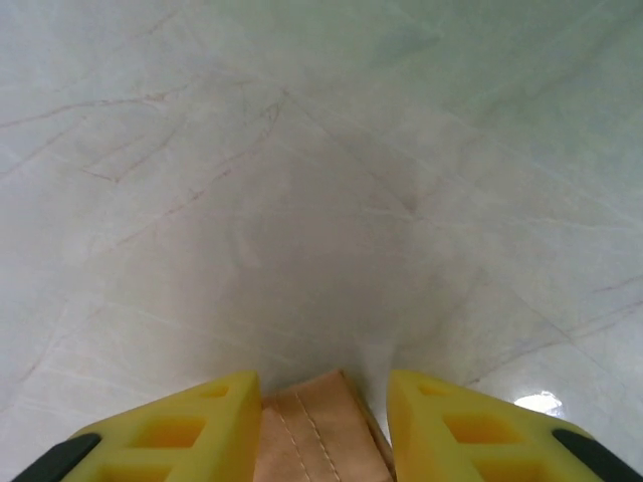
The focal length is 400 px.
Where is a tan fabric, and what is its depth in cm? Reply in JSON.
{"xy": [315, 431], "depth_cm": 9.1}
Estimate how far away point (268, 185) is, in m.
0.089
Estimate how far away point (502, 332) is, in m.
0.091
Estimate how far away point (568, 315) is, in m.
0.090
